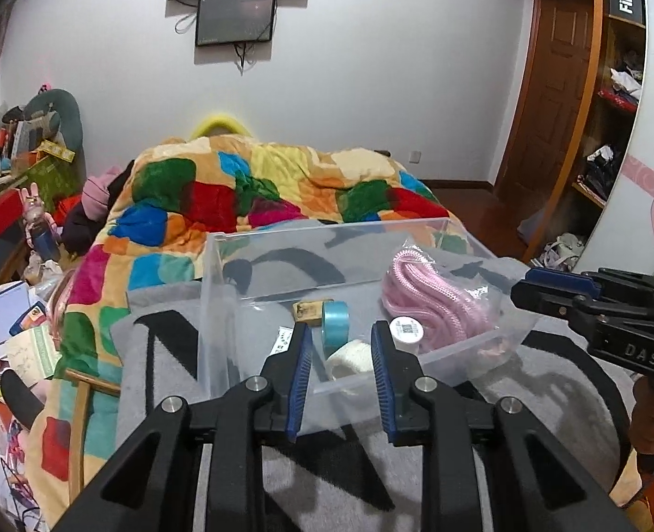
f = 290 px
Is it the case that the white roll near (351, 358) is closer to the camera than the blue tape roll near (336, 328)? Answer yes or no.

yes

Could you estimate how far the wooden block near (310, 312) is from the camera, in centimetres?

25.3 centimetres

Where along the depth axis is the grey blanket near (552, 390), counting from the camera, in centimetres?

18.8 centimetres

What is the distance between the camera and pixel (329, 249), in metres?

0.269 metres

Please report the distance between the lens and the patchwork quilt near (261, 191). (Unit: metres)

0.718 metres

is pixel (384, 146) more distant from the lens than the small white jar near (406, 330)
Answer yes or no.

yes

